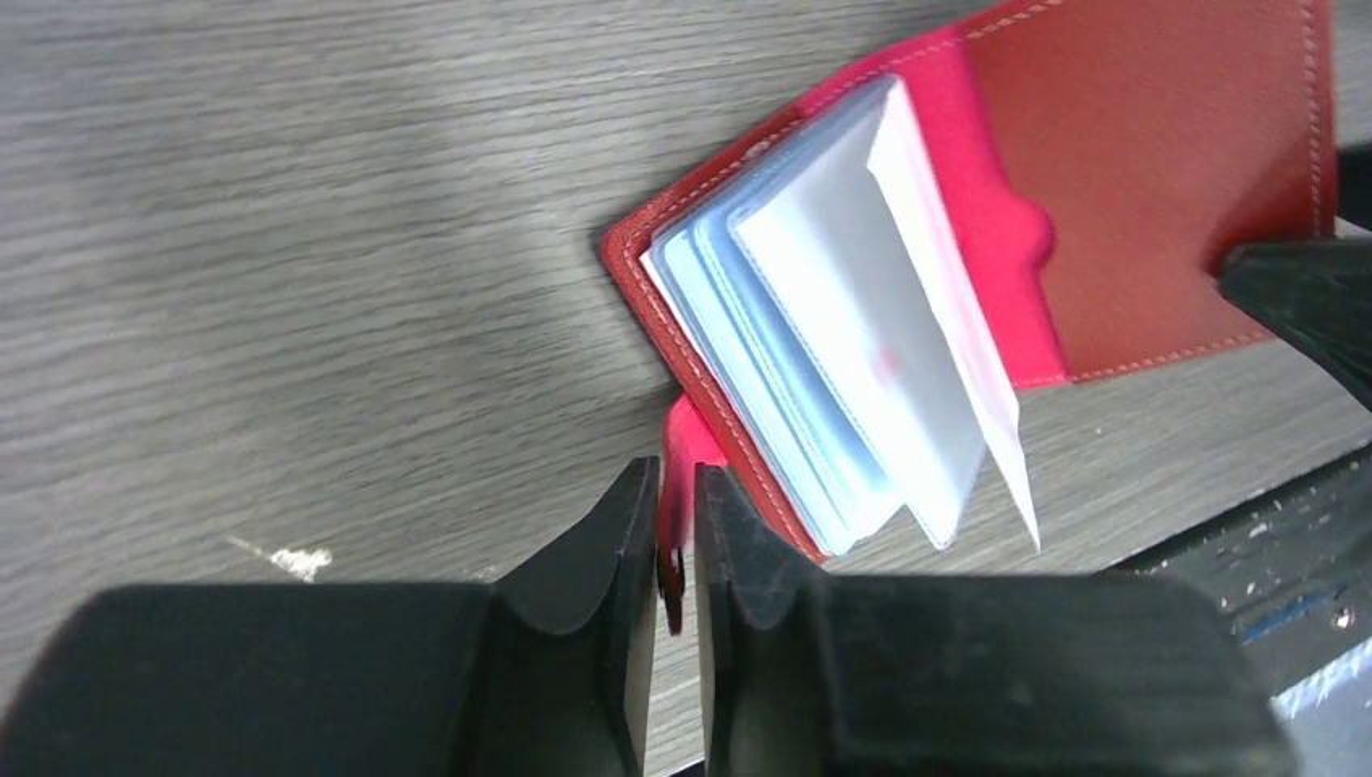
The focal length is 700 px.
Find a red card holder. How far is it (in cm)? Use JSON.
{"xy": [1131, 114], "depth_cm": 14.8}
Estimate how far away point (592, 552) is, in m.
0.09
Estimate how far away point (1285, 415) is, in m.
0.28
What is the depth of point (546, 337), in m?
0.15
